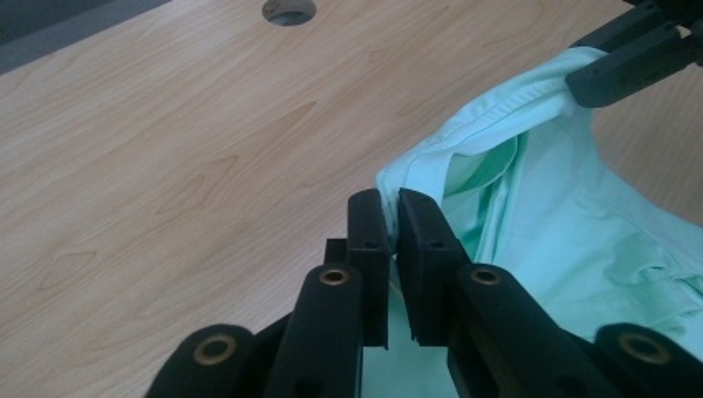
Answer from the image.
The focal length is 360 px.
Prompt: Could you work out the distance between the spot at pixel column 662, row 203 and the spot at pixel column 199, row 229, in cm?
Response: Roughly 29.7 centimetres.

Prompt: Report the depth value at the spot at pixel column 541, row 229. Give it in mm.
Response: I'd estimate 205 millimetres.

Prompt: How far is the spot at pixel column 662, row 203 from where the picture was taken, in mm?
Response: Its depth is about 235 millimetres.

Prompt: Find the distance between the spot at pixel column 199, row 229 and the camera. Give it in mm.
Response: Estimated at 214 millimetres.

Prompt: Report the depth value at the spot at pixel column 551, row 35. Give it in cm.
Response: 32.1 centimetres, roughly.

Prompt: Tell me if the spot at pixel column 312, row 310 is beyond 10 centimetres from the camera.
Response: no

